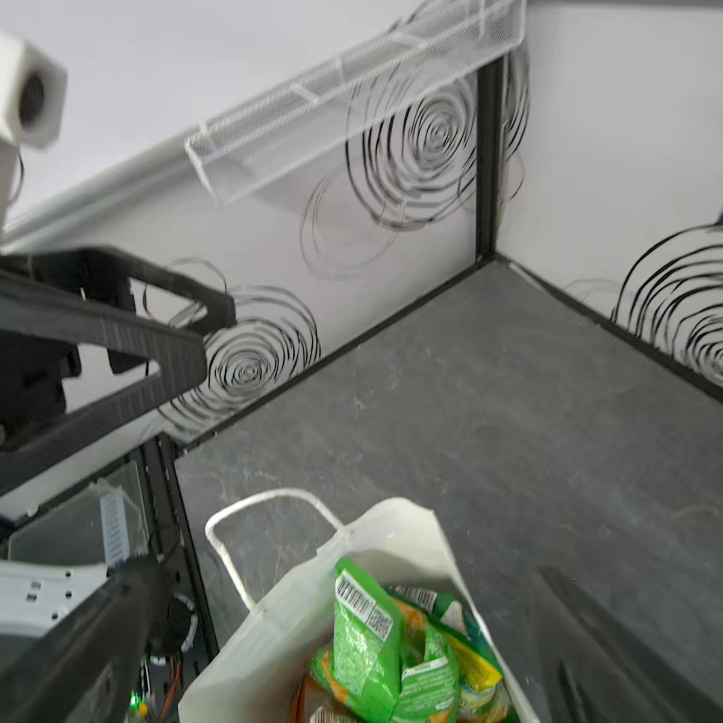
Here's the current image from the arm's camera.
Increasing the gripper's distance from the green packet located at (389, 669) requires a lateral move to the left.
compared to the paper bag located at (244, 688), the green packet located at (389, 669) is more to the right in this shot.
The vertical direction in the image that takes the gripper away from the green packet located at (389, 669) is up.
